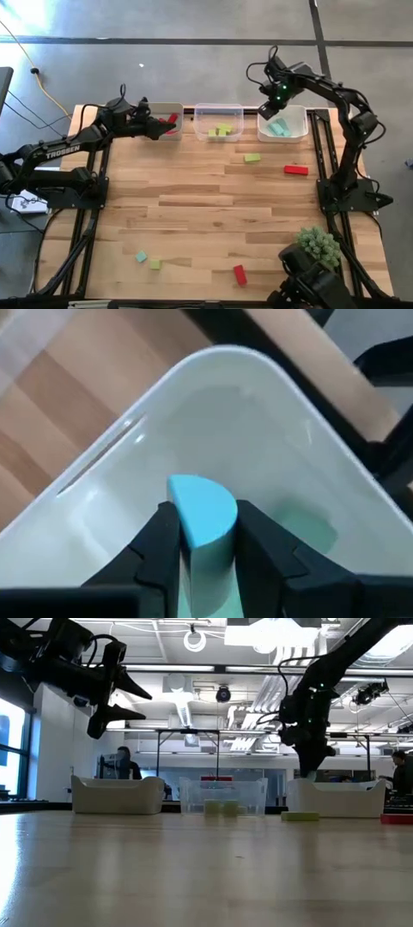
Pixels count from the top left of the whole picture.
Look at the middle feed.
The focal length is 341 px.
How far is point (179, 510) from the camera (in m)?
0.096
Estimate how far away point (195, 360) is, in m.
0.109
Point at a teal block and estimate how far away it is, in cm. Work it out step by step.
Pixel: (203, 512)
Endpoints: (198, 476), (222, 607)
Size in pixels = sqrt((222 - 198)^2 + (607 - 476)^2) = 133 px
True size ≈ 3.9 cm
Distance from the camera = focal length * true size / size in pixels = 341 * 3.9 / 133 = 10.0 cm
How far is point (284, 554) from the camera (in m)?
0.070
